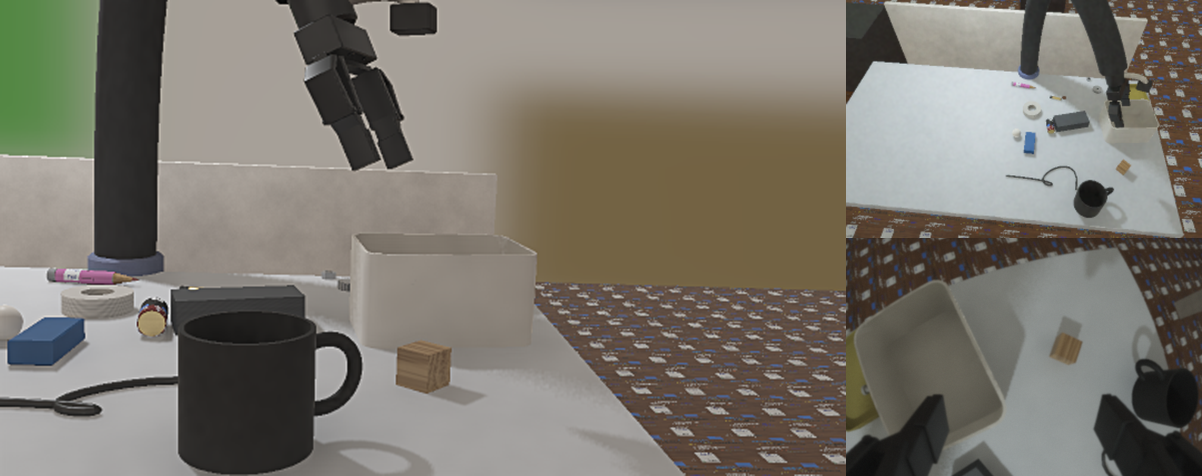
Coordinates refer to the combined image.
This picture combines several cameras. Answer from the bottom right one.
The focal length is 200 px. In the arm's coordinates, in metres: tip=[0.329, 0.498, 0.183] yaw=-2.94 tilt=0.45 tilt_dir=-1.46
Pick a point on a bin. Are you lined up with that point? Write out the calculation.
Bin: pixel (928, 363)
Spot straight below the gripper: (1009, 396)
Offset right in the picture: about -0.114 m
Offset up in the picture: about 0.044 m
Picture right, in the arm's axes = (cos(yaw), sin(yaw)) = (cos(-2.94), sin(-2.94)) = (-0.980, -0.200)
Picture up, in the arm's axes = (-sin(yaw), cos(yaw)) = (0.200, -0.980)
Move = offset right * picture right + offset up * picture up = -0.114 * (-0.980, -0.200) + 0.044 * (0.200, -0.980) = (0.121, -0.020) m
Goal = tip + move = (0.329, 0.498) + (0.121, -0.020) = (0.450, 0.478) m
Length of the move = sqrt(0.121^2 + (-0.020)^2) = 0.123 m
Lined up (within 0.02 m)? 0.123 >= 0.02, so no
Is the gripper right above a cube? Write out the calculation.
Cube: pixel (1066, 349)
Spot straight below the gripper: (1009, 396)
Offset right in the picture: about 0.069 m
Offset up in the picture: about 0.060 m
Picture right, in the arm's axes = (cos(yaw), sin(yaw)) = (cos(-2.94), sin(-2.94)) = (-0.980, -0.200)
Picture up, in the arm's axes = (-sin(yaw), cos(yaw)) = (0.200, -0.980)
Move = offset right * picture right + offset up * picture up = 0.069 * (-0.980, -0.200) + 0.060 * (0.200, -0.980) = (-0.056, -0.073) m
Goal = tip + move = (0.329, 0.498) + (-0.056, -0.073) = (0.273, 0.425) m
Length of the move = sqrt((-0.056)^2 + (-0.073)^2) = 0.092 m
Lined up (within 0.02 m)? 0.092 >= 0.02, so no
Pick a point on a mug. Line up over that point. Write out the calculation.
Mug: pixel (1155, 395)
Spot straight below the gripper: (1009, 396)
Offset right in the picture: about 0.194 m
Offset up in the picture: about -0.002 m
Picture right, in the arm's axes = (cos(yaw), sin(yaw)) = (cos(-2.94), sin(-2.94)) = (-0.980, -0.200)
Picture up, in the arm's axes = (-sin(yaw), cos(yaw)) = (0.200, -0.980)
Move = offset right * picture right + offset up * picture up = 0.194 * (-0.980, -0.200) + (-0.002) * (0.200, -0.980) = (-0.191, -0.037) m
Goal = tip + move = (0.329, 0.498) + (-0.191, -0.037) = (0.138, 0.461) m
Length of the move = sqrt((-0.191)^2 + (-0.037)^2) = 0.195 m
Lined up to begin with (within 0.02 m)? 0.195 >= 0.02, so no
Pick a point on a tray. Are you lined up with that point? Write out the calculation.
Tray: pixel (847, 386)
Spot straight below the gripper: (1009, 396)
Offset right in the picture: about -0.266 m
Offset up in the picture: about 0.007 m
Picture right, in the arm's axes = (cos(yaw), sin(yaw)) = (cos(-2.94), sin(-2.94)) = (-0.980, -0.200)
Picture up, in the arm's axes = (-sin(yaw), cos(yaw)) = (0.200, -0.980)
Move = offset right * picture right + offset up * picture up = -0.266 * (-0.980, -0.200) + 0.007 * (0.200, -0.980) = (0.262, 0.046) m
Goal = tip + move = (0.329, 0.498) + (0.262, 0.046) = (0.591, 0.544) m
Length of the move = sqrt(0.262^2 + 0.046^2) = 0.266 m
Lined up (within 0.02 m)? 0.266 >= 0.02, so no
